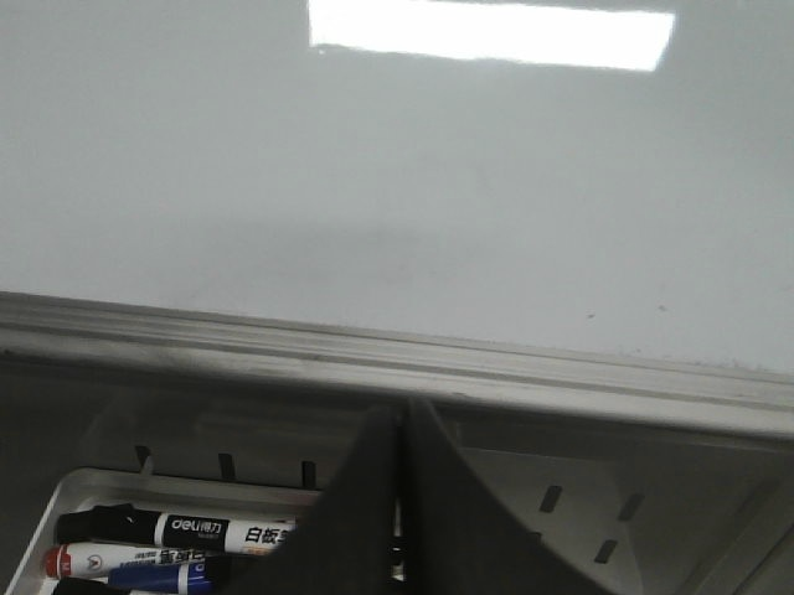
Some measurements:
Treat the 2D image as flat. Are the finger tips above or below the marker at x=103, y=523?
above

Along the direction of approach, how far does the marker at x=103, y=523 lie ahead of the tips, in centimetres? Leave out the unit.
13.3

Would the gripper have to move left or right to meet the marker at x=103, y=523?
left

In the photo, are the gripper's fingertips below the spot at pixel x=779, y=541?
no

